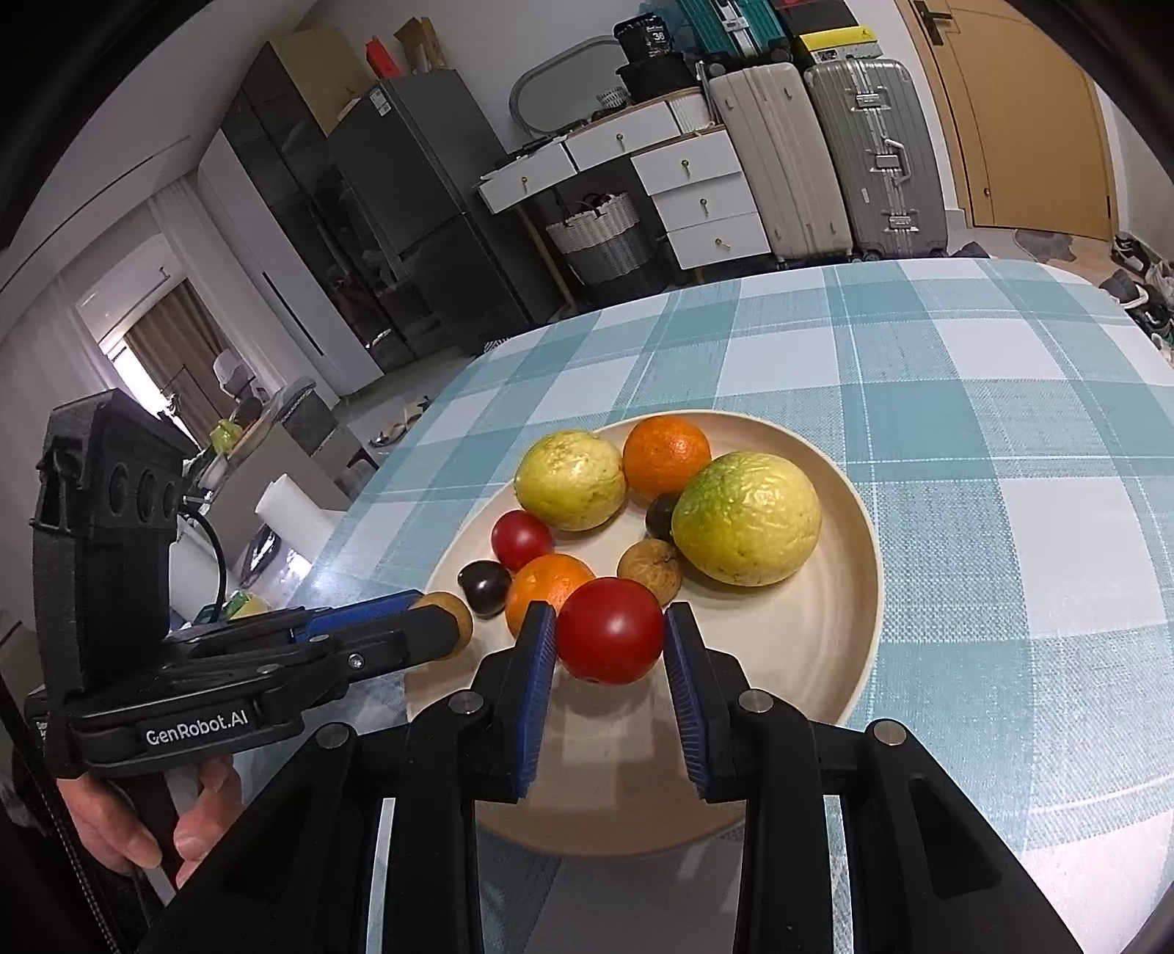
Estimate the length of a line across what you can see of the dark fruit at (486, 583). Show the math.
Physical size ≈ 2.7 cm
Edges: (476, 561), (499, 613)
Apparent size = sqrt((499 - 476)^2 + (613 - 561)^2) = 57 px
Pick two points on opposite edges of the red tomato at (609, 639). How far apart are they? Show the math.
Physical size ≈ 3.0 cm
Edges: (609, 577), (609, 684)
Apparent size = 684 - 577 = 107 px
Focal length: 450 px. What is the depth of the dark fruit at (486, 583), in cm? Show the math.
Depth = focal length * physical size / apparent size = 450 * 2.7 / 57 = 21.3 cm
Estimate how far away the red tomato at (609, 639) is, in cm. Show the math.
Depth = focal length * physical size / apparent size = 450 * 3.0 / 107 = 12.6 cm
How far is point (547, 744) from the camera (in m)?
0.156
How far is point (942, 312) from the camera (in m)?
0.228
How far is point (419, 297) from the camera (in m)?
2.093
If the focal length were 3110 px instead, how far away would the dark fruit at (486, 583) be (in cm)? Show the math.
Depth = focal length * physical size / apparent size = 3110 * 2.7 / 57 = 147.3 cm
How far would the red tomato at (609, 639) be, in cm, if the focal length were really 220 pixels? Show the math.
Depth = focal length * physical size / apparent size = 220 * 3.0 / 107 = 6.2 cm
